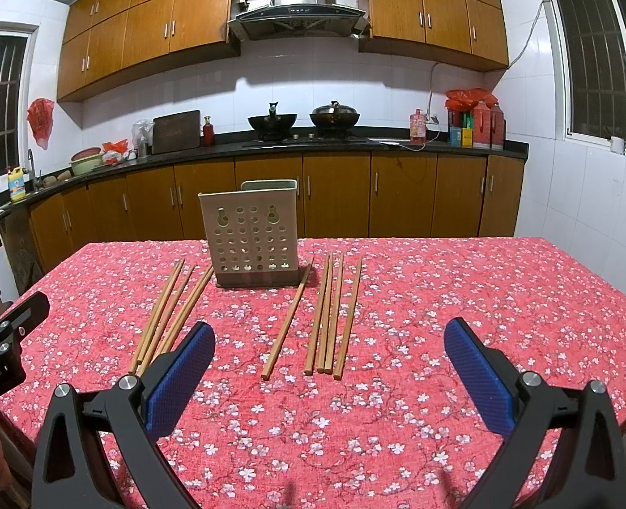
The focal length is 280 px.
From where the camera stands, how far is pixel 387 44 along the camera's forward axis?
1.408 meters

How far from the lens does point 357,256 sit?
481mm

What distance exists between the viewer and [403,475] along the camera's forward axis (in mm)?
149

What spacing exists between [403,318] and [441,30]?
1950mm

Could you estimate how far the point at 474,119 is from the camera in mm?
1541

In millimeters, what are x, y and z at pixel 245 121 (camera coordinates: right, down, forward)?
(-505, -958, 1806)

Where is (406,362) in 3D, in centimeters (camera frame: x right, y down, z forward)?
(9.3, 11.1, 25.3)

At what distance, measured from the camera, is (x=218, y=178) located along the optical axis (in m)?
1.436

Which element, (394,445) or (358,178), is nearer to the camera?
(394,445)

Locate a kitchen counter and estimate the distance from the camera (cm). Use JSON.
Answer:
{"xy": [375, 145], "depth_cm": 139.9}

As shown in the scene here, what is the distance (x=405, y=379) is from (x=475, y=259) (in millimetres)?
328

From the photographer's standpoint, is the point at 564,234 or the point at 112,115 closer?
the point at 564,234

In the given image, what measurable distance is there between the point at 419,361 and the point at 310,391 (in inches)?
4.46

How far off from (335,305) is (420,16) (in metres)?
1.933

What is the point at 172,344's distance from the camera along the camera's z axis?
0.281 m

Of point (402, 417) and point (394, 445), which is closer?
point (394, 445)

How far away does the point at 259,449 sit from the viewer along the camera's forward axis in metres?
0.176

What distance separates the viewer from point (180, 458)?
0.517ft
